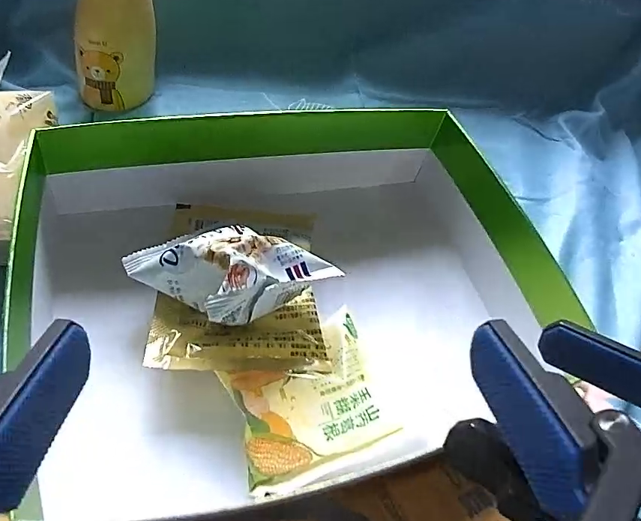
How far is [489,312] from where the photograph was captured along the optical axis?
0.29m

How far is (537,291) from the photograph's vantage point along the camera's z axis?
0.25m

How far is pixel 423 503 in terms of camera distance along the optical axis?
0.606 ft

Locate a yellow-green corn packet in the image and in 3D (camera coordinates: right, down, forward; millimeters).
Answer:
(321,417), at (2, 75, 210)

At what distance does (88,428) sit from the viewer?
0.645 ft

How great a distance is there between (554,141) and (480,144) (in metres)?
0.10

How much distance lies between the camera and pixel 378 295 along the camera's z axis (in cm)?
28.6

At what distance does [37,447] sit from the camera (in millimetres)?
77

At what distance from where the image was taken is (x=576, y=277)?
0.32 metres

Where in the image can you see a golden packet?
(239, 342)

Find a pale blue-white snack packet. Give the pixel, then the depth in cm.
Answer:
(239, 274), 19.7 cm

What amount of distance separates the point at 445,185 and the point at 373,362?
0.14 m

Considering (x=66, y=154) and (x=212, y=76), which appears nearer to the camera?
(x=66, y=154)

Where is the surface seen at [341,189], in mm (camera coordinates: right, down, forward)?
(15, -51, 330)

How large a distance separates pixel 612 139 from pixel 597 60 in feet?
0.36

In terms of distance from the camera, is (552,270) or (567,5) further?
(567,5)

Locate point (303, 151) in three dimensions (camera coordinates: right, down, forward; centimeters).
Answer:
(-1.1, -7.0, 28.8)

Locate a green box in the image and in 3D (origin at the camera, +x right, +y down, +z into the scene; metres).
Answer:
(509, 199), at (0.114, -0.034, 0.260)

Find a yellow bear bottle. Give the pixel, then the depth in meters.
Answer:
[115,34], 0.286 meters

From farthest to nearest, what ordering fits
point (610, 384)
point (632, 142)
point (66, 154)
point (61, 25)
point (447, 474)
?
point (632, 142), point (61, 25), point (66, 154), point (447, 474), point (610, 384)

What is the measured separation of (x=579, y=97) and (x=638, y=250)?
22.5cm

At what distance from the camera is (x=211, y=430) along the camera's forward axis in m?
0.21
